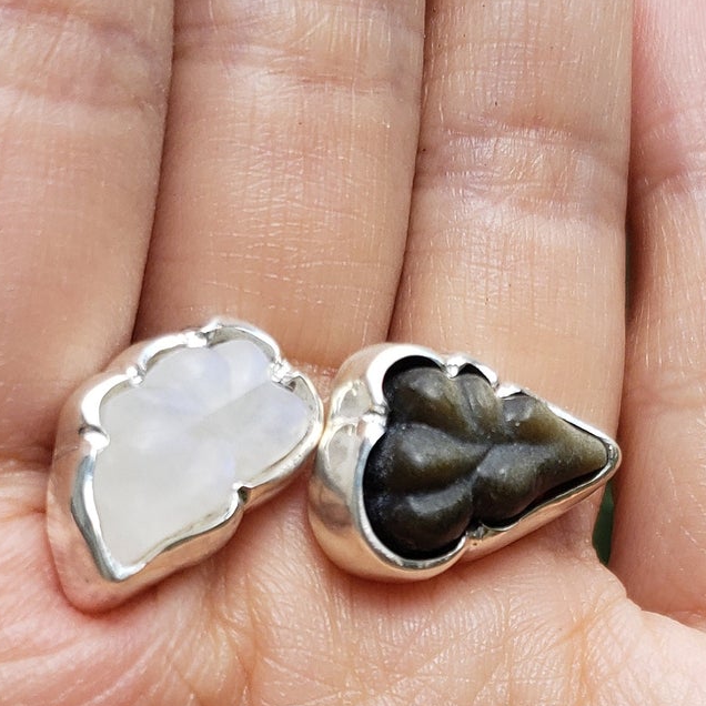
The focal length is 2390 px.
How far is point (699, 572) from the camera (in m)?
0.153
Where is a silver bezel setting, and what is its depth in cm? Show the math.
Location: (360, 442)
Edges: (314, 462), (601, 487)
Size in pixels = sqrt((601 - 314)^2 + (487 - 462)^2) = 288 px
Actual size ≈ 1.7 cm
Distance from the camera = focal length * actual size / size in pixels = 2390 * 1.7 / 288 = 14.1 cm
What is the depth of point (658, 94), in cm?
16.0
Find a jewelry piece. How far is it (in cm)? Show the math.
Location: (440, 462)
Edges: (314, 474), (616, 449)
Size in pixels = sqrt((616 - 314)^2 + (474 - 449)^2) = 303 px
Actual size ≈ 1.8 cm
Distance from the camera = focal length * actual size / size in pixels = 2390 * 1.8 / 303 = 14.2 cm
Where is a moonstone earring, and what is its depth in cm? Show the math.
Location: (172, 455)
Edges: (60, 577), (278, 346)
Size in pixels = sqrt((278 - 60)^2 + (577 - 346)^2) = 318 px
Actual size ≈ 1.9 cm
Distance from the camera = focal length * actual size / size in pixels = 2390 * 1.9 / 318 = 14.3 cm
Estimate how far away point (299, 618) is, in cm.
14.2
